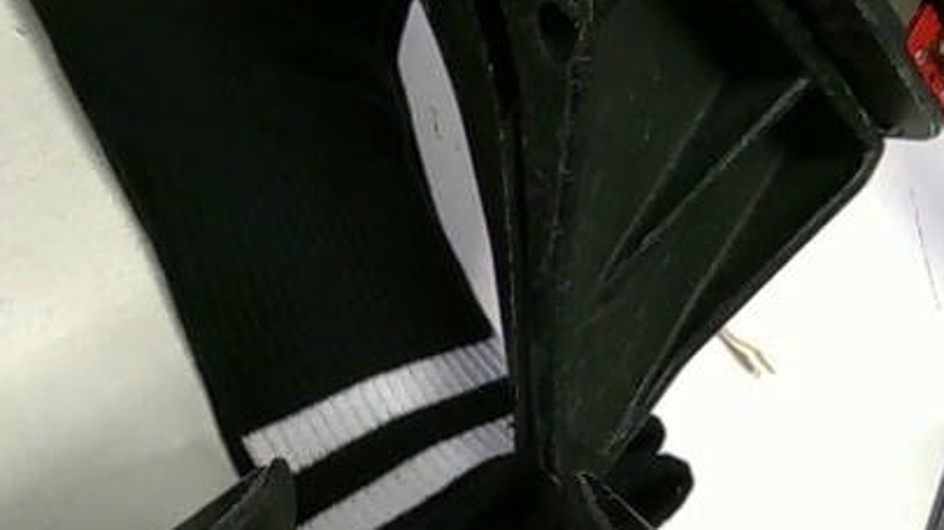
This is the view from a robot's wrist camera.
Looking at the image, is the sock located at (222, 12) situated on the gripper's left or right?
Left for the sock located at (222, 12).
What's the remaining forward stroke to the sock located at (222, 12)?
9.7cm or so.
